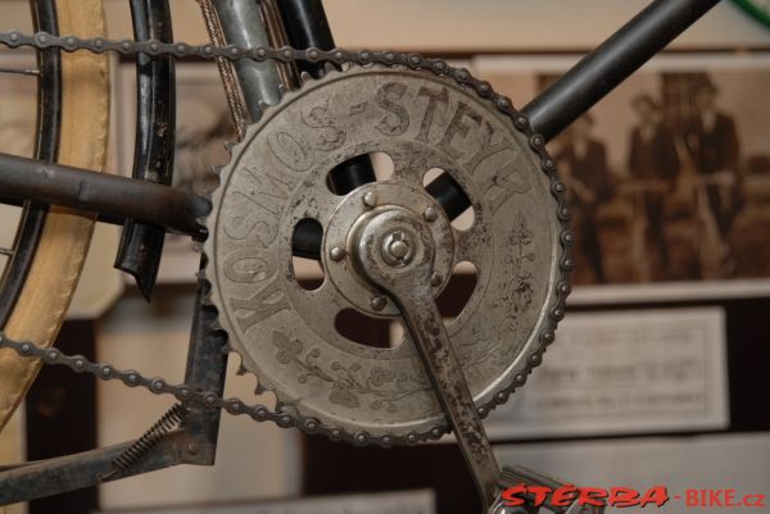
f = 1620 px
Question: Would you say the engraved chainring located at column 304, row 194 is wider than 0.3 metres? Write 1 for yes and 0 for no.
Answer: 0

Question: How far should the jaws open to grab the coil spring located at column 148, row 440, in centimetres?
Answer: about 1.0 centimetres

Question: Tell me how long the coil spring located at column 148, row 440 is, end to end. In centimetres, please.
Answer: about 6.5 centimetres

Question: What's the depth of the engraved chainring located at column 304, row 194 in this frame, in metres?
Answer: about 0.941 metres

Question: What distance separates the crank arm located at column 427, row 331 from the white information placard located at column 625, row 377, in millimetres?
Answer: about 489 millimetres

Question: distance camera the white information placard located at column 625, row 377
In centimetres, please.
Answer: about 140.1 centimetres

